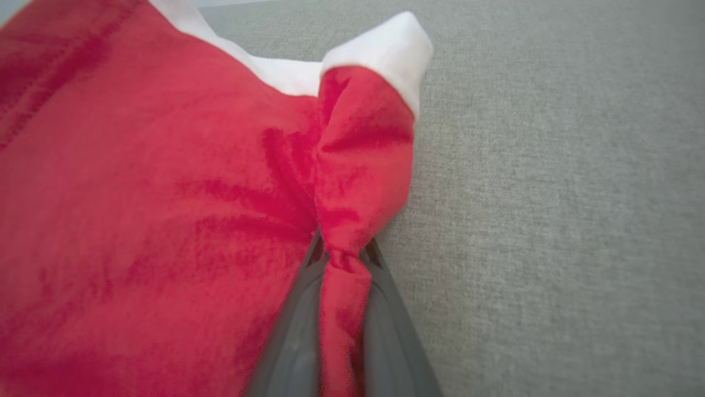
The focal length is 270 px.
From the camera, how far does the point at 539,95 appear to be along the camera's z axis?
0.369 ft

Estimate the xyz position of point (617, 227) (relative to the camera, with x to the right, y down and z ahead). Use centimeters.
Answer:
(8.3, 0.3, 8.2)

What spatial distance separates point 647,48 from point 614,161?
8.2 centimetres

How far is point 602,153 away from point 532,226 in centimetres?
4.3

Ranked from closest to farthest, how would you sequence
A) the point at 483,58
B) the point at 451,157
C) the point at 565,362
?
the point at 565,362, the point at 451,157, the point at 483,58

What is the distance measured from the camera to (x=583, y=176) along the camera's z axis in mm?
92

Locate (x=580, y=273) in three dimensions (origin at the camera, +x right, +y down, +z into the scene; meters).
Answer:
(0.067, 0.016, 0.078)

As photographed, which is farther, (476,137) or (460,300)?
(476,137)

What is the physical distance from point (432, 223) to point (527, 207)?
0.032m

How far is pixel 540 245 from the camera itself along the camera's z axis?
83mm

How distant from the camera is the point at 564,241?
8.3cm

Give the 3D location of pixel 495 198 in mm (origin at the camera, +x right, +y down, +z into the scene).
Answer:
(49, -7, 93)

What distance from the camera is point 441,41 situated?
0.143m

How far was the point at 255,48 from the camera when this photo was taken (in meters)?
0.167

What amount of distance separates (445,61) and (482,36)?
3.0 cm

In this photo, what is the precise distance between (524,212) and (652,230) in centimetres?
3.8

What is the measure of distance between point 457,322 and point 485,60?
0.124m

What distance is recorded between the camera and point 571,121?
103 mm

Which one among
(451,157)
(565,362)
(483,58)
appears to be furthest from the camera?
(483,58)

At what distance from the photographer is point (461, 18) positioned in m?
0.154

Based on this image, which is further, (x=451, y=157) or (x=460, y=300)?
(x=451, y=157)

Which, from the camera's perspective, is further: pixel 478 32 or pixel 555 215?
pixel 478 32

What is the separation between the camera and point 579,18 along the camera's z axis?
13.9cm
